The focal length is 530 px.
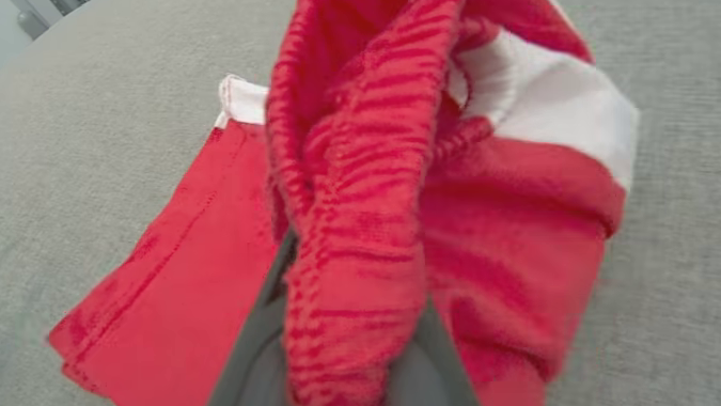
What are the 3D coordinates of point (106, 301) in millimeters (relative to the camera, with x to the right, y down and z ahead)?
(-119, 46, 240)

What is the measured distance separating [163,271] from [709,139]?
0.227 m

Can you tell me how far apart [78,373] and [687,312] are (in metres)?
0.234

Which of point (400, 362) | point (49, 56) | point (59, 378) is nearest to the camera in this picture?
point (400, 362)

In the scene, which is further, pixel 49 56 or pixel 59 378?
pixel 49 56

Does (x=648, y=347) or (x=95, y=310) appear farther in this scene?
(x=95, y=310)

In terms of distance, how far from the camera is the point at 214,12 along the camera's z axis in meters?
0.411

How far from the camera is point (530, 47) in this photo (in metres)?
0.125

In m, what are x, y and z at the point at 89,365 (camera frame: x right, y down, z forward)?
(-0.119, 0.072, 0.225)

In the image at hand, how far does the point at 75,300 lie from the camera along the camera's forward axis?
10.34 inches

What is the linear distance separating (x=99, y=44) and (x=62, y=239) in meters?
0.243

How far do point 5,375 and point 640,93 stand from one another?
323 mm

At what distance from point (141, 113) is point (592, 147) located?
0.297 m

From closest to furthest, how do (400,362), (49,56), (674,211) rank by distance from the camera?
(400,362)
(674,211)
(49,56)

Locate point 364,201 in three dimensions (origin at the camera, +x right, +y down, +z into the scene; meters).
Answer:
(0.001, 0.000, 0.082)

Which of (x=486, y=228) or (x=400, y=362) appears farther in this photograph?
(x=486, y=228)

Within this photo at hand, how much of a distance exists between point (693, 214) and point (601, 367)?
0.062m

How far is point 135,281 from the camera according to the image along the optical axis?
0.240m

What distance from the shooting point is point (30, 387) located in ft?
0.799

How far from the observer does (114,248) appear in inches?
10.72

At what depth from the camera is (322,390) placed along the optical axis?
0.227ft

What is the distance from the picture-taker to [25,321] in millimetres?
269

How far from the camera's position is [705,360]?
15.8 centimetres
